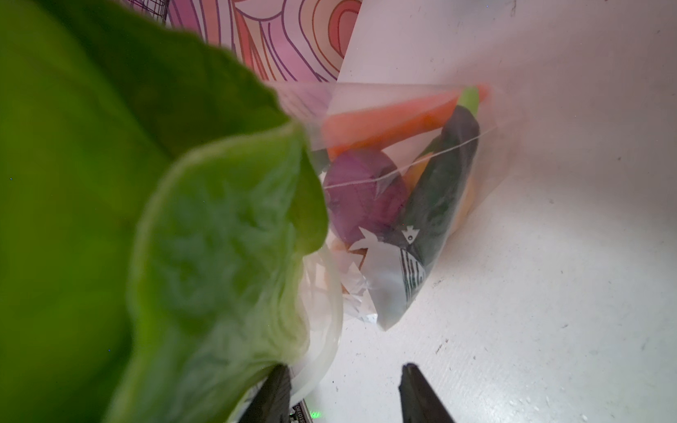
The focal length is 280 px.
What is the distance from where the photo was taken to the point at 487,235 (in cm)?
21.9

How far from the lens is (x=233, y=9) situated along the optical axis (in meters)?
0.463

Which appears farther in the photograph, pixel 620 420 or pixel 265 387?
pixel 620 420

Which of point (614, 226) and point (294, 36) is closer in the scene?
point (614, 226)

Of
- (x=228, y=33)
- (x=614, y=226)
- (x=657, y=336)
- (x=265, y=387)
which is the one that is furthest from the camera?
(x=228, y=33)

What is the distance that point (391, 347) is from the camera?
279mm

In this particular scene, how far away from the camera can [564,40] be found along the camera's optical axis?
0.665 feet

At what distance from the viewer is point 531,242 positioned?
7.56 inches

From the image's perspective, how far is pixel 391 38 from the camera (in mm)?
390

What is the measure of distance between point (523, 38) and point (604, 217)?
0.499ft

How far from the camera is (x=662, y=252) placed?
0.462 ft

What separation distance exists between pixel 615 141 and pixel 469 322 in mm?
149

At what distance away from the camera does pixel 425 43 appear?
32.7 centimetres

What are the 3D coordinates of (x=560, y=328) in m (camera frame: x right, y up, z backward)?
(0.141, -0.070, -0.168)

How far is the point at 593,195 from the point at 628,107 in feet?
0.172

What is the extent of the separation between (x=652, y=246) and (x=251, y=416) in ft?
0.684

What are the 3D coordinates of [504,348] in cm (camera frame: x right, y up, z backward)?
(12.0, -9.3, -19.3)

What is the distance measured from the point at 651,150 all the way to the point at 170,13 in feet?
1.872

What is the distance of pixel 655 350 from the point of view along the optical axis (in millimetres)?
135

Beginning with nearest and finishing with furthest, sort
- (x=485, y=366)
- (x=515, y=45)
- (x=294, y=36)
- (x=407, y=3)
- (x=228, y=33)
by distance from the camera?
(x=485, y=366), (x=515, y=45), (x=407, y=3), (x=228, y=33), (x=294, y=36)

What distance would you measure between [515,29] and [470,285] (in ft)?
0.683

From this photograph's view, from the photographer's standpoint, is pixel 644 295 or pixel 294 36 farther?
pixel 294 36

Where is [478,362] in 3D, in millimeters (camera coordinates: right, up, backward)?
(108, -110, -205)
